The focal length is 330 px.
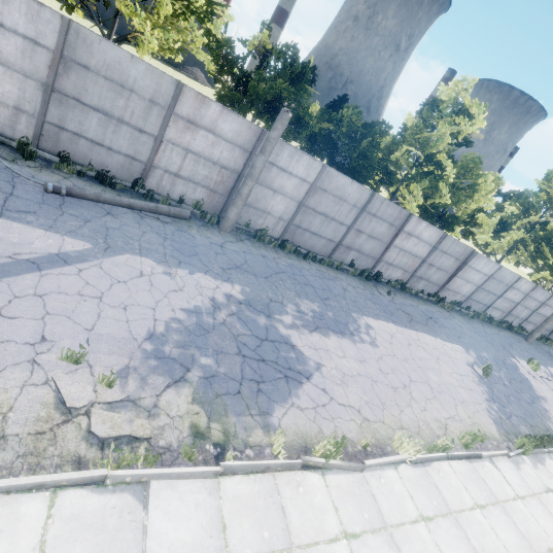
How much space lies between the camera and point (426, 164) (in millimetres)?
17303

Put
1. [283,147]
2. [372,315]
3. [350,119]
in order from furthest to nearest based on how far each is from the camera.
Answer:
[350,119]
[372,315]
[283,147]

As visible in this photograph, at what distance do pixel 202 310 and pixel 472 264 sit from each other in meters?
17.5

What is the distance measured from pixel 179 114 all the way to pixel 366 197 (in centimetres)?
827

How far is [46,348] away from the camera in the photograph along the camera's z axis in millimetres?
5211

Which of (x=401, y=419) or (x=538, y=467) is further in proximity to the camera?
(x=538, y=467)

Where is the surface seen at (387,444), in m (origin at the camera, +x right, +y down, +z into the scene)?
(2.47, 3.68, 7.44)

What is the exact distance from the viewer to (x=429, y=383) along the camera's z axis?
35.5 ft

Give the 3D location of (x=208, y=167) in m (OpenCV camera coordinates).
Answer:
(-2.40, -3.91, 11.58)

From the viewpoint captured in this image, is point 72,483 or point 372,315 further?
point 372,315

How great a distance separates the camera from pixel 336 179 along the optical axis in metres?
13.3

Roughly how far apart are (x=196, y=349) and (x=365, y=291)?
9764 millimetres

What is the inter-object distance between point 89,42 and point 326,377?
10815mm

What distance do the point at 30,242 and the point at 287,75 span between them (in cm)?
1172

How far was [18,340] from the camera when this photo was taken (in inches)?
200

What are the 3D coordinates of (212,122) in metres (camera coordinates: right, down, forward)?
(-2.10, -5.15, 10.71)

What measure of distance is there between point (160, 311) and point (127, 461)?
3104 mm

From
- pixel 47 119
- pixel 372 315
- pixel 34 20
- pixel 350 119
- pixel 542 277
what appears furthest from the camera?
pixel 542 277

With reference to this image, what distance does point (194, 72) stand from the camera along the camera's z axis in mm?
62323

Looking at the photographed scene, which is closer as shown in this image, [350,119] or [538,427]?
[538,427]

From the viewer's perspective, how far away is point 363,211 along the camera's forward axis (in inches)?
577

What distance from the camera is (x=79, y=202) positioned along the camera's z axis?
8.81m

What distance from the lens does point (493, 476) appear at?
8.52 meters
